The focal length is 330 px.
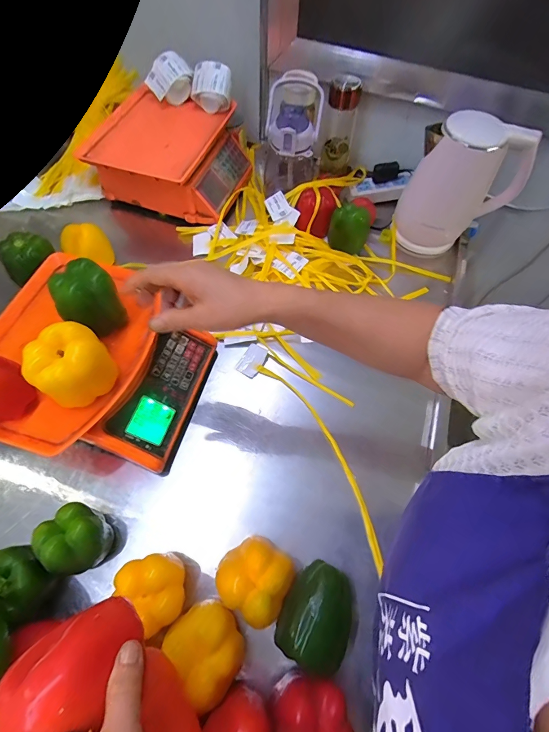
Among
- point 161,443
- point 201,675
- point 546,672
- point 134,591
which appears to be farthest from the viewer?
point 161,443

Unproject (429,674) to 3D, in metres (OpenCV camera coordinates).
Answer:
(0.090, 0.180, 0.195)

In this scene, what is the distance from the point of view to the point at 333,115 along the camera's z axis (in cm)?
76.1

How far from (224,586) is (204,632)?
0.045 metres

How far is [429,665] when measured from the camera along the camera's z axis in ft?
0.649

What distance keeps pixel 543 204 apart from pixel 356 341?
83.0cm

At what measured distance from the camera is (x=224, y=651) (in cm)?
36.1

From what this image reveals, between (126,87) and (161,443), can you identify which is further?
(126,87)

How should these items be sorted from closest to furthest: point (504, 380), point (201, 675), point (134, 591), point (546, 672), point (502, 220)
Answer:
1. point (546, 672)
2. point (504, 380)
3. point (201, 675)
4. point (134, 591)
5. point (502, 220)

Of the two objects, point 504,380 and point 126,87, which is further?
point 126,87

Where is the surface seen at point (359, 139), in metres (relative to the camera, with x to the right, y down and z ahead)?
(0.223, -0.595, 0.879)

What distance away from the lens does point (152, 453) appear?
1.576ft

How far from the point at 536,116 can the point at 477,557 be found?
93.2 cm

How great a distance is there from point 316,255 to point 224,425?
44.3cm

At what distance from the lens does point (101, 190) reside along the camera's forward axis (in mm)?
781

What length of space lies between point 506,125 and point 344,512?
2.735 ft

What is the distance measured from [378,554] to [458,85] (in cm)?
90.7

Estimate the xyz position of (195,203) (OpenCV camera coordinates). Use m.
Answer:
(-0.173, -0.355, 0.730)

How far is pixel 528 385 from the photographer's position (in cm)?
22.6

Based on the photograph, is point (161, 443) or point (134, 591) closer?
point (134, 591)

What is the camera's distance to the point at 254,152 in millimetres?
936

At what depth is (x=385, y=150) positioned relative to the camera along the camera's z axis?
2.857ft

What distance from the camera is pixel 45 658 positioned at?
240mm
